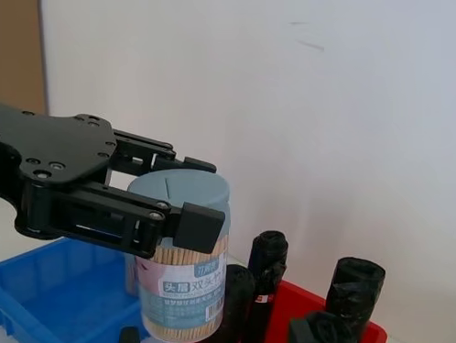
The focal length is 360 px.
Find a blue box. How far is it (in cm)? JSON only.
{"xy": [57, 295], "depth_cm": 50.0}
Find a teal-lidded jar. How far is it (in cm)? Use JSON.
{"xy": [181, 282], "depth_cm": 16.8}
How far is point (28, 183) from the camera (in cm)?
12.3
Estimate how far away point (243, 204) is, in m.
0.60
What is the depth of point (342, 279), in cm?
35.0
